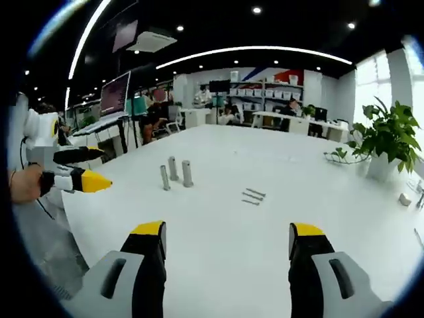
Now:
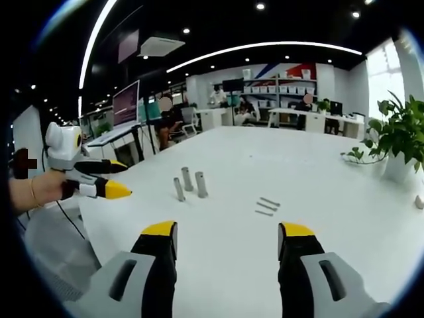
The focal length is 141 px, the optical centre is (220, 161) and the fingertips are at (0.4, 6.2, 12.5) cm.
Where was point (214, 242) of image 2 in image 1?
[202, 229]
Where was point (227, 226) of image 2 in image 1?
[214, 214]
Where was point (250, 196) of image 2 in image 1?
[235, 187]
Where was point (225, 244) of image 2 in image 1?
[213, 231]
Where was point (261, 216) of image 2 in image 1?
[247, 205]
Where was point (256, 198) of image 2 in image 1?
[241, 189]
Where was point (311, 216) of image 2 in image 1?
[297, 207]
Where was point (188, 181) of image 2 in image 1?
[174, 171]
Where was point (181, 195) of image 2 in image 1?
[166, 184]
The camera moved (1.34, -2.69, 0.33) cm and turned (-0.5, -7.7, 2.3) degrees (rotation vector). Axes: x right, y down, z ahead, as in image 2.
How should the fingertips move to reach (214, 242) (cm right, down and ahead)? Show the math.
Match in image 1: (202, 229)
Lens distortion: too large to triangulate
Estimated depth ≈ 22.0 cm
Right of the camera ≈ -1.1 cm
Down from the camera ≈ 14.2 cm
Offset = (right, down, depth) - fingertips = (-1.1, 14.2, 22.0) - (0.4, 6.2, 12.5) = (-1.5, 8.0, 9.5) cm
Between the fingers? no
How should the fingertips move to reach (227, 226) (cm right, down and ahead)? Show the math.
Match in image 1: (214, 214)
Lens distortion: too large to triangulate
Estimated depth ≈ 25.4 cm
Right of the camera ≈ 1.3 cm
Down from the camera ≈ 12.6 cm
Offset = (right, down, depth) - fingertips = (1.3, 12.6, 25.4) - (0.4, 6.2, 12.5) = (0.9, 6.4, 12.9) cm
Between the fingers? no
